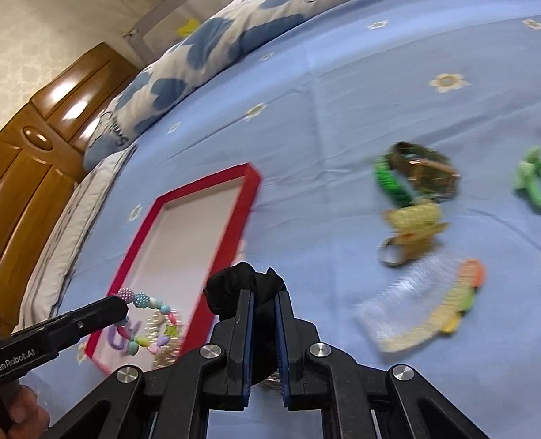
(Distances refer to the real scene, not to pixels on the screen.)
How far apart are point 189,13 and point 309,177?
1601 millimetres

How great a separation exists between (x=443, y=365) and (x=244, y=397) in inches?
5.05

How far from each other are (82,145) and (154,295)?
1172 millimetres

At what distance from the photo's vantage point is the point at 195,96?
2.600ft

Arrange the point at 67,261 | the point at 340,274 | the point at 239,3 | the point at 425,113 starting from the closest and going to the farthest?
the point at 340,274, the point at 425,113, the point at 67,261, the point at 239,3

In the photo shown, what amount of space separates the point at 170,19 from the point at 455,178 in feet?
5.836

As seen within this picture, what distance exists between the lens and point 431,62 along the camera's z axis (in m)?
0.286

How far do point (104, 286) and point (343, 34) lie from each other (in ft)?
2.343

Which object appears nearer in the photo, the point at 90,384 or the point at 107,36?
the point at 90,384

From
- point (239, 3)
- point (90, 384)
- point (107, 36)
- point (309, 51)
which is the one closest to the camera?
point (90, 384)

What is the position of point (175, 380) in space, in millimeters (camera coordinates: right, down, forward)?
(-26, 45, 63)

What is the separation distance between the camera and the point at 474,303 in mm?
129

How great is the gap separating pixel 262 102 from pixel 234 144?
0.357ft

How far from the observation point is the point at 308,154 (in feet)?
1.027

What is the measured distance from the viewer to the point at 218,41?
734mm

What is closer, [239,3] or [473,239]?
[473,239]

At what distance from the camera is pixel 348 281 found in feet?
0.639

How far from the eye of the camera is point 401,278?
17.2 centimetres

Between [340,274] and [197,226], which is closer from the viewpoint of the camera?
[340,274]

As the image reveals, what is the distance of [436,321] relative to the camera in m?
0.134

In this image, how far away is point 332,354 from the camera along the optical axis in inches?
3.01

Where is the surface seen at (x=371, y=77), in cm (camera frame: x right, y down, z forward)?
(14.7, -20.6, 33.6)

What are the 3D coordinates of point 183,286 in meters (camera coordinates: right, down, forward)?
(-0.101, 0.077, 0.296)
